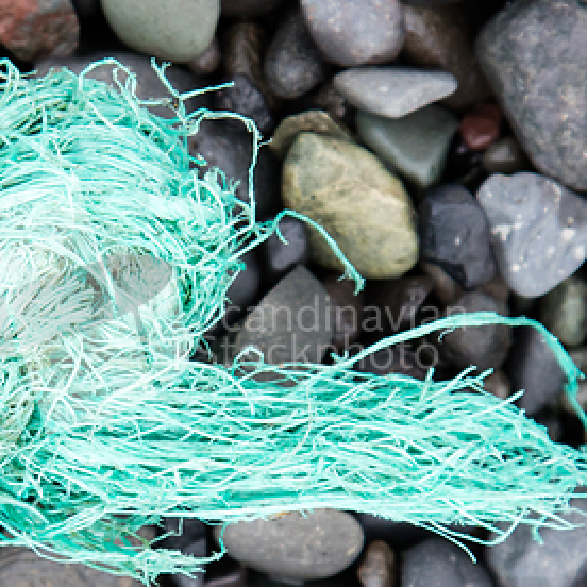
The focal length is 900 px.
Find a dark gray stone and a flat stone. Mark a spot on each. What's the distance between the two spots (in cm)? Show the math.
Dark gray stone: pixel (296, 543), depth ≈ 23.3 cm
Flat stone: pixel (351, 205), depth ≈ 23.3 cm
Gap in the image plane ≈ 8.9 cm
Depth gap = 23.3 - 23.3 = 0.0 cm
Distance = √(gap in the image plane² + depth gap²) = √(8.9² + 0.0²) = 8.9 cm
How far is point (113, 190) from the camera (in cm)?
20.9
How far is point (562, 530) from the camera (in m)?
0.235
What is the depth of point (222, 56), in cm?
24.3
